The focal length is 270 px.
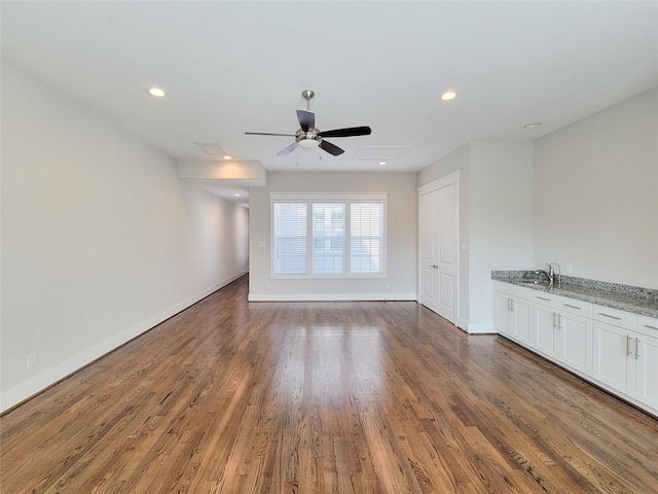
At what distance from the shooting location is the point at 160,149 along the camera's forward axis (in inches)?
176

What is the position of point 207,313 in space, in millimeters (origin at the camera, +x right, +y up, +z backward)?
(-2296, -1250, -5172)

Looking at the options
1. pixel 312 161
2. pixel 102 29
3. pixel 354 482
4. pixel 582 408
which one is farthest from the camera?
pixel 312 161

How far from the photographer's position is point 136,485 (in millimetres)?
1571

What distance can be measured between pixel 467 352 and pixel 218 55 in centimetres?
406

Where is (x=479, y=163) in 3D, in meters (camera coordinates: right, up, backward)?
(2.23, 1.24, -4.06)

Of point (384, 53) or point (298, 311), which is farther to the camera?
point (298, 311)

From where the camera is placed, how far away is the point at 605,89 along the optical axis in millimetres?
2645

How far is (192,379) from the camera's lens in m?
2.77

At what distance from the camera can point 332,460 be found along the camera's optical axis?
175 centimetres

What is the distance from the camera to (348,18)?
1.80m

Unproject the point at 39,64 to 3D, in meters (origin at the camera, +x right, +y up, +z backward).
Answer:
(-2.42, 1.53, -2.29)

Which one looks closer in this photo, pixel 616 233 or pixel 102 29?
pixel 102 29

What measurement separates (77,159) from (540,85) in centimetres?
477

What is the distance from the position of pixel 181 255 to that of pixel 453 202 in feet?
16.5

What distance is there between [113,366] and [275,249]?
353cm

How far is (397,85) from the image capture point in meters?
2.60

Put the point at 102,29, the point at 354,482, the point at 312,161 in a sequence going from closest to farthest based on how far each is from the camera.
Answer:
the point at 354,482 → the point at 102,29 → the point at 312,161

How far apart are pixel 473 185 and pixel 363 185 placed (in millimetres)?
2494

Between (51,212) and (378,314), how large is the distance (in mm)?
4661

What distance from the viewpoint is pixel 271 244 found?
6.09m

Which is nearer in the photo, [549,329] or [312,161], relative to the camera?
[549,329]

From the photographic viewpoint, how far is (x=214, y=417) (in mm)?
2166
